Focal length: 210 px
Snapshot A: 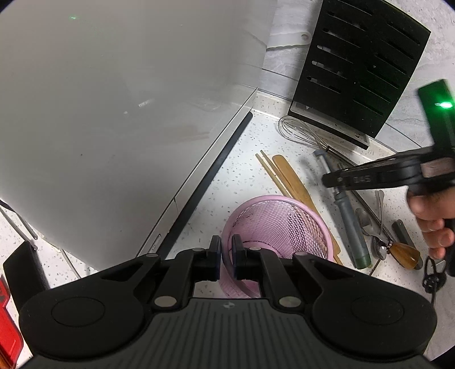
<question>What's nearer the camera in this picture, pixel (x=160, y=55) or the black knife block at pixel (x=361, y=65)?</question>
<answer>pixel (x=160, y=55)</answer>
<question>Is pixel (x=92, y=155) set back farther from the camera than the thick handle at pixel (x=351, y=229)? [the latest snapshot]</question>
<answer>no</answer>
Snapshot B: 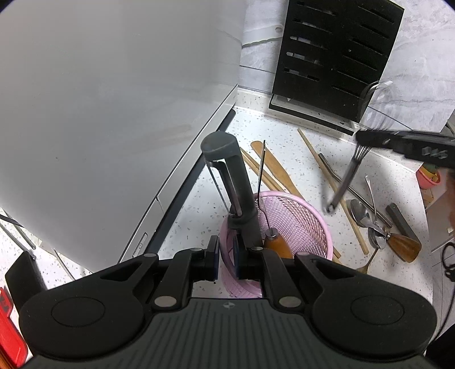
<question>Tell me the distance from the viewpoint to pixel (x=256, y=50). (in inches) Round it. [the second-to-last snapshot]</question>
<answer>10 inches</answer>
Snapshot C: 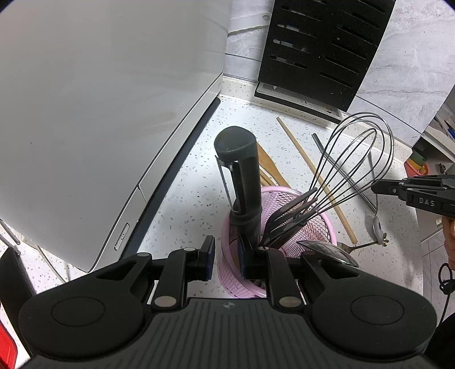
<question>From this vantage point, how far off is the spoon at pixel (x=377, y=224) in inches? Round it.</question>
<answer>11 inches</answer>
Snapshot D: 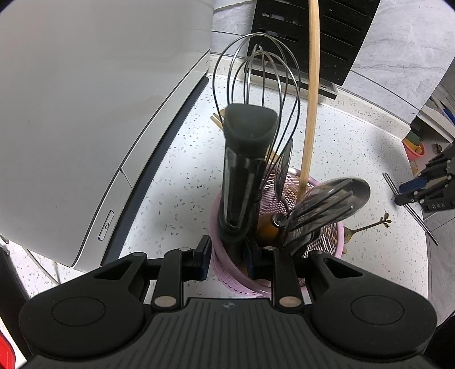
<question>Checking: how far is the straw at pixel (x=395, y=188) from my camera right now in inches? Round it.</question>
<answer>11 inches</answer>
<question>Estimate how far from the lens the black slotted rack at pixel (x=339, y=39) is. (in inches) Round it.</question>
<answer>8 inches</answer>
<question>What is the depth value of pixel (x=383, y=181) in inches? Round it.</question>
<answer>11 inches</answer>
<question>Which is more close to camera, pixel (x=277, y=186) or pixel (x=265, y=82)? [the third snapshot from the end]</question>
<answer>pixel (x=277, y=186)</answer>
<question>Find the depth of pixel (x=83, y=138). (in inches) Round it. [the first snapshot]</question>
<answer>3 inches</answer>
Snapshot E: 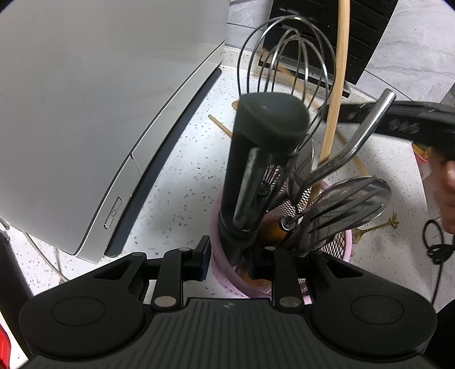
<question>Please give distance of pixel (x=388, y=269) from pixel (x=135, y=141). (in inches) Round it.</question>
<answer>13 inches</answer>
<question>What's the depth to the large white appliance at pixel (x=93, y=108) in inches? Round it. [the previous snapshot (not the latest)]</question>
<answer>4 inches</answer>
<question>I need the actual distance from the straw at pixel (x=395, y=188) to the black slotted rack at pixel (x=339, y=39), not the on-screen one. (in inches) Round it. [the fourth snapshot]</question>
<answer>10 inches</answer>
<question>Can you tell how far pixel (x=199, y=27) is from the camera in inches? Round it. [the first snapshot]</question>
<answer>4 inches</answer>
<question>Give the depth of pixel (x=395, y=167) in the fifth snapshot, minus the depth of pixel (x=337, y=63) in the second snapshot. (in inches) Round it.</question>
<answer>2 inches</answer>
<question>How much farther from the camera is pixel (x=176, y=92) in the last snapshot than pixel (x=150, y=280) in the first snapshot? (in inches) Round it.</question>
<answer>5 inches</answer>
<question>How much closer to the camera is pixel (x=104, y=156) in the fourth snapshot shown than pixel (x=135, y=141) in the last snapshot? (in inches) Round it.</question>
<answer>1 inch</answer>
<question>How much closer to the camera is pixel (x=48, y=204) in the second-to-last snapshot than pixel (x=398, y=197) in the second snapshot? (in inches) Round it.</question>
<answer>8 inches</answer>
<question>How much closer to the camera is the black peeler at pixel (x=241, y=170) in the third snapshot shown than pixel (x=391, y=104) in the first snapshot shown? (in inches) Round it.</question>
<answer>6 inches</answer>
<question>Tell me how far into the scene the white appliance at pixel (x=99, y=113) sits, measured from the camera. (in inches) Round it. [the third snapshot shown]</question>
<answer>4 inches</answer>
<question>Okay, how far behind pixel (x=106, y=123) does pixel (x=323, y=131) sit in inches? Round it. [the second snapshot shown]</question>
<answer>11 inches</answer>
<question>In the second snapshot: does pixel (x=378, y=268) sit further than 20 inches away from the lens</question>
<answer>no</answer>
